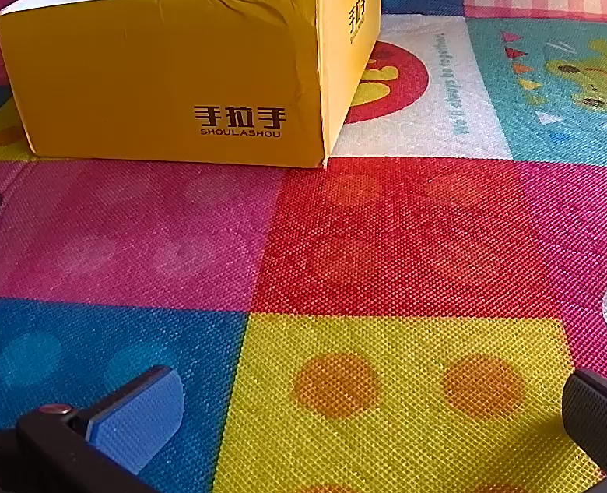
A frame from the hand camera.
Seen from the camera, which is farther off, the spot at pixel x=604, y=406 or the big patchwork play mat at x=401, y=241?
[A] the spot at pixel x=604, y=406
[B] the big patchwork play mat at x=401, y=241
[B] the big patchwork play mat at x=401, y=241
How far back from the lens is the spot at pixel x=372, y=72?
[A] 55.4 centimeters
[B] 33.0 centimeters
[B] 33.0 centimeters
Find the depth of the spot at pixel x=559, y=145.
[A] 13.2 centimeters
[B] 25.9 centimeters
[B] 25.9 centimeters
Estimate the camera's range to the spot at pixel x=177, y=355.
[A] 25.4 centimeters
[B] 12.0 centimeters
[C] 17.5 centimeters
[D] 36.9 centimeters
[C] 17.5 centimeters
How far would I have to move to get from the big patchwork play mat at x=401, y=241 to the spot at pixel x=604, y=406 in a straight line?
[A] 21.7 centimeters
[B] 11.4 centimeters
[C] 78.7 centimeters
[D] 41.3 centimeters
[B] 11.4 centimeters
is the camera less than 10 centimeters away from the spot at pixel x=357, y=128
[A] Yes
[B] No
[B] No
